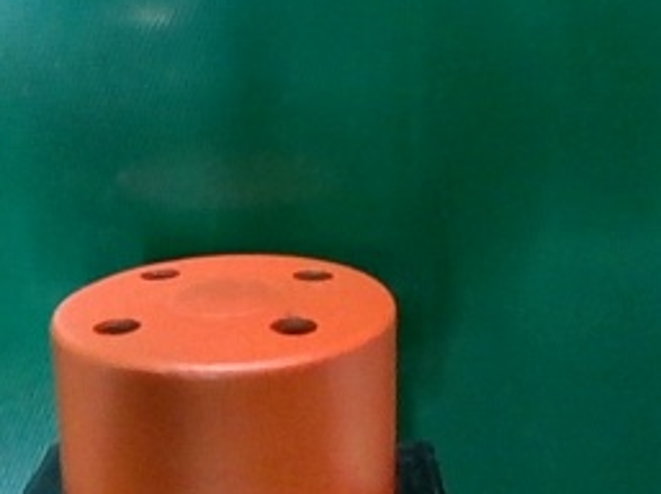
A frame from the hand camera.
If I'm looking through this camera, how far away is the orange cylinder at [222, 484] (inches)? No need to be exact. Reply in plain English. -> Relative to the camera, the orange cylinder at [222, 484] sits at a depth of 5 inches.
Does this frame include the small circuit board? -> No.
Identify the one closer to the camera: the surface at [101, 364] or the surface at [29, 235]. Reply in plain English. -> From the camera's viewpoint, the closer of the surface at [101, 364] and the surface at [29, 235] is the surface at [101, 364].
